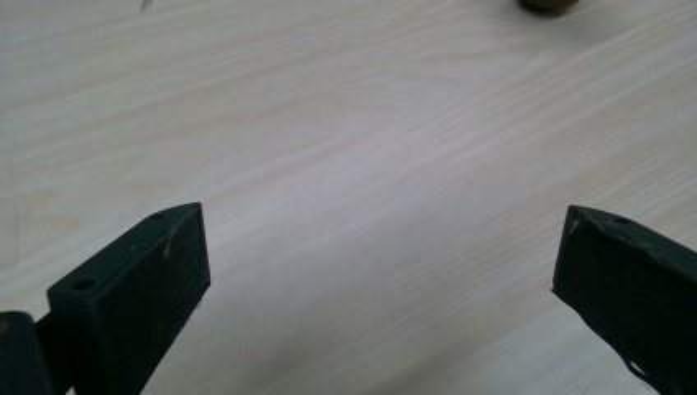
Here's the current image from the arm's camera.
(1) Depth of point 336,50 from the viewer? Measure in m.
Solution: 0.194 meters.
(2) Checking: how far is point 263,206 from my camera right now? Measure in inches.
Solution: 5.7 inches.
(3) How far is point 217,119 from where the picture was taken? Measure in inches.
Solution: 6.7 inches.
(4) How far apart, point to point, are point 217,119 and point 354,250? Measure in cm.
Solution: 9.3 centimeters.
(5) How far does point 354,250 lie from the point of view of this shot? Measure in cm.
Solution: 13.6 centimeters.
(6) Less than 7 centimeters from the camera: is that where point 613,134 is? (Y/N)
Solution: N.
